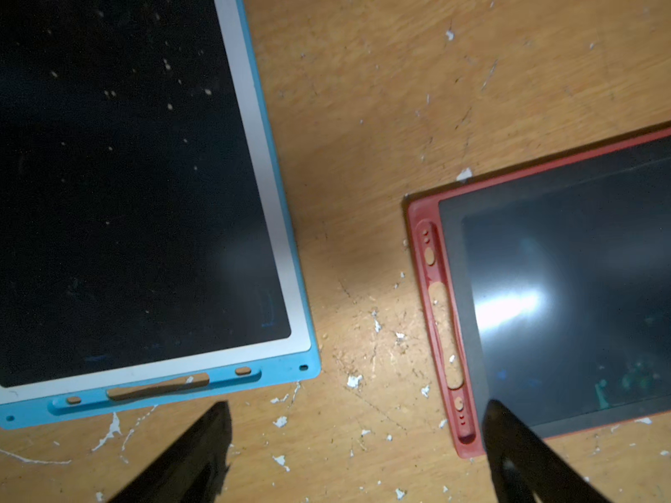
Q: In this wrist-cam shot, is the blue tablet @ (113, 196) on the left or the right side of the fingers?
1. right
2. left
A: 2. left
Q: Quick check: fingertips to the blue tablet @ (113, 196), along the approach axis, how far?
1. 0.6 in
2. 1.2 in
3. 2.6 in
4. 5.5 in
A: 3. 2.6 in
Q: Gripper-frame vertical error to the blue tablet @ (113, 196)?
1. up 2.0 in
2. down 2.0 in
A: 1. up 2.0 in
